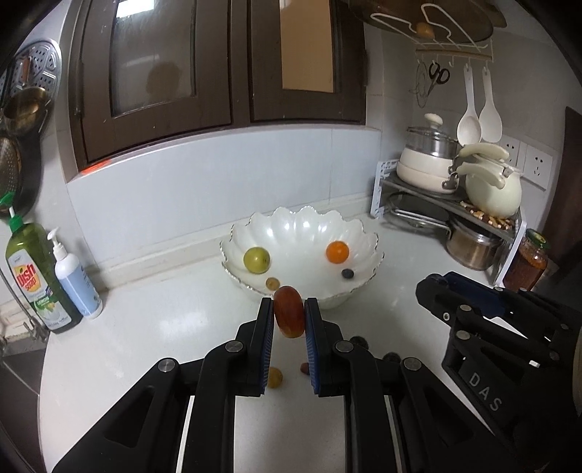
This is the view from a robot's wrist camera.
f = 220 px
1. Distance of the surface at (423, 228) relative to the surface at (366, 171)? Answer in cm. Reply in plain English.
23.4 centimeters or so.
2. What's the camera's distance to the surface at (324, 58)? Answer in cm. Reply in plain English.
The depth is 43.5 centimeters.
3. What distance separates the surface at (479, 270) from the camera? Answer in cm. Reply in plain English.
Estimated at 39.1 centimeters.
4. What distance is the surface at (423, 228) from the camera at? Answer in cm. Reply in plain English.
The depth is 56.5 centimeters.
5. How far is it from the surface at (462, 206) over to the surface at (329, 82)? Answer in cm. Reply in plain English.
They're about 46.3 centimeters apart.
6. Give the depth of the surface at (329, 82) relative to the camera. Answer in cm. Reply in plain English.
It's about 48.0 centimeters away.
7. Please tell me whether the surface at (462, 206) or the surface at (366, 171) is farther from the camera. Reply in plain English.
I think the surface at (366, 171).
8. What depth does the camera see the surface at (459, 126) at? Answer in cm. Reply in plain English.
The depth is 35.9 centimeters.
